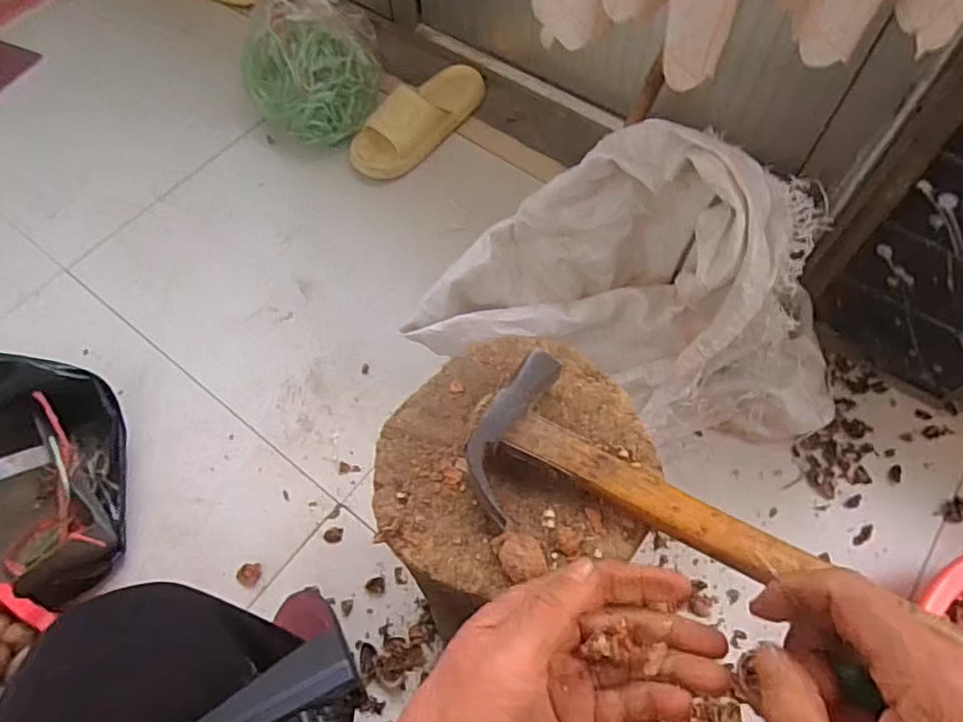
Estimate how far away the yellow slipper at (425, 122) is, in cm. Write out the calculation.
Edge pixels: (358, 173), (472, 66)
Actual size parallel to the image plane ≈ 27.0 cm
Apparent size = √((472 - 358)² + (173 - 66)²) = 156 px
Focal length ≈ 610 px
Distance = focal length · actual size / apparent size = 610 · 27.0 / 156 = 105.6 cm
